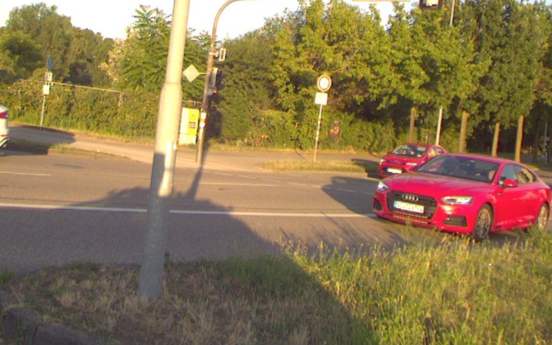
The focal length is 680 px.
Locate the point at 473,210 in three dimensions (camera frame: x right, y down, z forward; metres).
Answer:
(3.14, 0.55, 11.54)

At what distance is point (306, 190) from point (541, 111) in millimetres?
52274

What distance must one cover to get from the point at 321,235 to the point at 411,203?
93.3 inches

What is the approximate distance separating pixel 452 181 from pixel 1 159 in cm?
1011

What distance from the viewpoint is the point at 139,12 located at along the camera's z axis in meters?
31.4

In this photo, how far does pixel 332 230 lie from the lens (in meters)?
11.0

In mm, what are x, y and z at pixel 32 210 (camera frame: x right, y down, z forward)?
(-3279, 503, 8919)

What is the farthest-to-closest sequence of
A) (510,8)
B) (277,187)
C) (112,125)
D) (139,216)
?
(510,8)
(112,125)
(277,187)
(139,216)

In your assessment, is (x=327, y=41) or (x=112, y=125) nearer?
(x=112, y=125)

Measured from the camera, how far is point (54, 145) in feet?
66.1

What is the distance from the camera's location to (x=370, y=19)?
109 ft

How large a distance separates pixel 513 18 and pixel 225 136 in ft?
63.2

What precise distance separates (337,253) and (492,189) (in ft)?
14.3

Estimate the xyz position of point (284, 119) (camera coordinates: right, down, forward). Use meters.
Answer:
(0.48, -3.18, 42.07)

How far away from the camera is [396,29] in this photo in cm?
3414

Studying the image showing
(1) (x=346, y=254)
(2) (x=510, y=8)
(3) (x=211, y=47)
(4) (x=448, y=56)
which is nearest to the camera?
(1) (x=346, y=254)

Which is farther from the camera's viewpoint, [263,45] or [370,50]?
[263,45]

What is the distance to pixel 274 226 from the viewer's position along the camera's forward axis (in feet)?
34.6

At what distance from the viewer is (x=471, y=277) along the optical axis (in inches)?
280

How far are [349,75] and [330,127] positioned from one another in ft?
16.1

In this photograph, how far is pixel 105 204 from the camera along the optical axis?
1049 centimetres

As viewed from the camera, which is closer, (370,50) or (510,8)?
(370,50)

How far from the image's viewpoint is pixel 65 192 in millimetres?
11474
